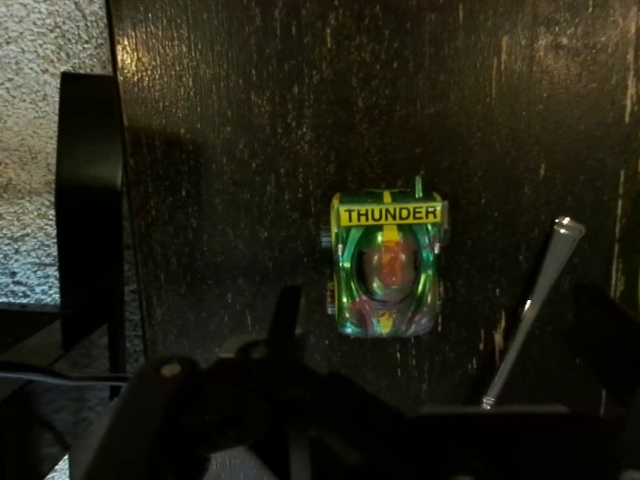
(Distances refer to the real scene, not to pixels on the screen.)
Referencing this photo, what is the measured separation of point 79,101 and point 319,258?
0.41 m

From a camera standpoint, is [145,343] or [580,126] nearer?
[580,126]

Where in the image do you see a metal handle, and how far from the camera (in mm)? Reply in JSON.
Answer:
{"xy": [545, 280], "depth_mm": 270}

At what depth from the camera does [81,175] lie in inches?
21.06

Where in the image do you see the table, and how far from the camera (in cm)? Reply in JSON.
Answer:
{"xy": [236, 167], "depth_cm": 25.8}

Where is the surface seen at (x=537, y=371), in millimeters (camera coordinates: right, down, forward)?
(128, 78, 281)

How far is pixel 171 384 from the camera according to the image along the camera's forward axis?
103 millimetres

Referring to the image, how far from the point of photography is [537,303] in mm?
272

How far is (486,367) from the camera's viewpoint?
0.28 meters

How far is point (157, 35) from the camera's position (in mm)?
247

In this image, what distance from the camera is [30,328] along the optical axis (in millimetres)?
545

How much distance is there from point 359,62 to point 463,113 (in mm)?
60

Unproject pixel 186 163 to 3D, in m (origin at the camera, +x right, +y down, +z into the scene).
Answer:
(-0.069, -0.040, 0.258)

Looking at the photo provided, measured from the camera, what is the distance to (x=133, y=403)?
3.86 inches

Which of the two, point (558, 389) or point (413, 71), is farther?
point (558, 389)

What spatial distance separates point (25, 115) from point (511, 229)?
64.1 cm

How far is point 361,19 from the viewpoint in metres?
0.24

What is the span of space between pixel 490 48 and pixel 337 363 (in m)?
0.19
